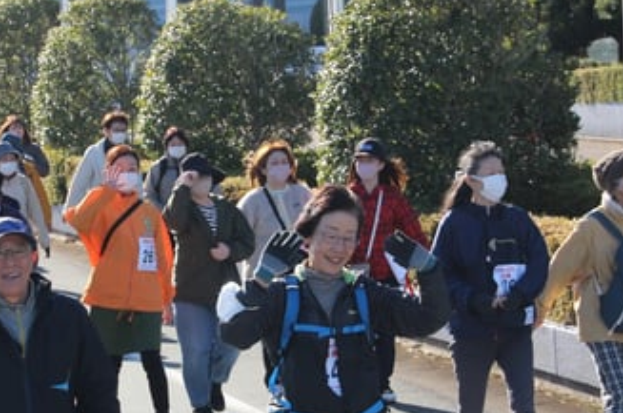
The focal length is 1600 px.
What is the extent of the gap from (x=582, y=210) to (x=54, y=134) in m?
11.7

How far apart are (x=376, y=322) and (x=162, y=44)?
1486 centimetres

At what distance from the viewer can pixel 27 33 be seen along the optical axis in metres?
31.2

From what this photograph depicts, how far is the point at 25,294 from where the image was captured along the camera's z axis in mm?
4848

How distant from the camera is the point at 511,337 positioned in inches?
301

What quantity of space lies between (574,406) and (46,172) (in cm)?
840

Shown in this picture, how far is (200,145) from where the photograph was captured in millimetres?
19223

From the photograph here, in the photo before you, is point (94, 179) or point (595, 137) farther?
point (595, 137)

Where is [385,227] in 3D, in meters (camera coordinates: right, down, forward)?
(0.45, 0.13, 9.77)

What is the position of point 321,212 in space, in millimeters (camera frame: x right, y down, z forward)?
(30, 18, 5160)

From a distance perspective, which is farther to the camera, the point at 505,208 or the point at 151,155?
the point at 151,155

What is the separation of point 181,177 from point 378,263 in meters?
1.34

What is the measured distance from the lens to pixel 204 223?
976 centimetres

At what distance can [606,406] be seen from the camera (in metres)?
7.82

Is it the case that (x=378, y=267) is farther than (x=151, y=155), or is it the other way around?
(x=151, y=155)

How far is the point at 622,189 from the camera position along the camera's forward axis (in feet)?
25.3

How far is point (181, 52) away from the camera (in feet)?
63.5

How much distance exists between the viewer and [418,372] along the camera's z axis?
37.7ft

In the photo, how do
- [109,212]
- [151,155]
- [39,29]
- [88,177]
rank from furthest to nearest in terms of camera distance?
[39,29], [151,155], [88,177], [109,212]

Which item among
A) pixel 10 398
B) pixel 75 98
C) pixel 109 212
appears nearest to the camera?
pixel 10 398

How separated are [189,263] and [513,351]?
278cm

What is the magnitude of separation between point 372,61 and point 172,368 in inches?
141

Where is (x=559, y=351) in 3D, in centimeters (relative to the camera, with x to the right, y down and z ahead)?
(163, 96, 1070)
